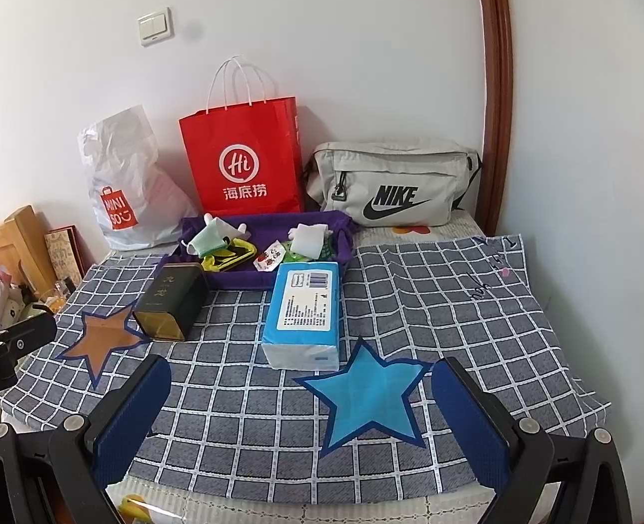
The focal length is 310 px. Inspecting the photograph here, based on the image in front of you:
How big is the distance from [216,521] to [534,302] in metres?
0.541

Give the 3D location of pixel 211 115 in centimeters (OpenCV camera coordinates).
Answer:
(-21.5, -29.3, 53.4)

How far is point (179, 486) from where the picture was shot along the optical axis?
23.3 cm

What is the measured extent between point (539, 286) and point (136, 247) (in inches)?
36.42

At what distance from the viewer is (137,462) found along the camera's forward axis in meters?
0.251

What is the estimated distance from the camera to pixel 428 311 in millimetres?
431

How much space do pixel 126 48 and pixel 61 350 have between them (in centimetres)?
70.4

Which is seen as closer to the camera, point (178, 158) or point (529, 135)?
point (529, 135)

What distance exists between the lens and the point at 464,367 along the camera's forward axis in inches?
13.91

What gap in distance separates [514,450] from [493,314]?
41.7 centimetres

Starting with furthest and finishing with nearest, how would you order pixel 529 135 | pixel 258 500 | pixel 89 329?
pixel 529 135 > pixel 89 329 > pixel 258 500

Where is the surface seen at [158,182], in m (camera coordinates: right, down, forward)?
(-0.343, -0.171, 0.571)

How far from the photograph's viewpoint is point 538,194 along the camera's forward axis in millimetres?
540

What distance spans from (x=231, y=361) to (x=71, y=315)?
0.372m

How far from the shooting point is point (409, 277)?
0.510 meters

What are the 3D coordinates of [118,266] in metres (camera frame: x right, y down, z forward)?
(-0.455, 0.008, 0.583)

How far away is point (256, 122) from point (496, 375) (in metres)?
0.585

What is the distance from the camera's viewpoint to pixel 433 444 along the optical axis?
27.3 cm

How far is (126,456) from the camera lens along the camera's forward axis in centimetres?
6.3

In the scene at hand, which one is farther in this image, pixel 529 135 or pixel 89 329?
pixel 529 135

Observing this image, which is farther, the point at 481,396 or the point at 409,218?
the point at 409,218

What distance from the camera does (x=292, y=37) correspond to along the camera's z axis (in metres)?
0.547

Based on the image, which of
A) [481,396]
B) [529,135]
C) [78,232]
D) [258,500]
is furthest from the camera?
[78,232]
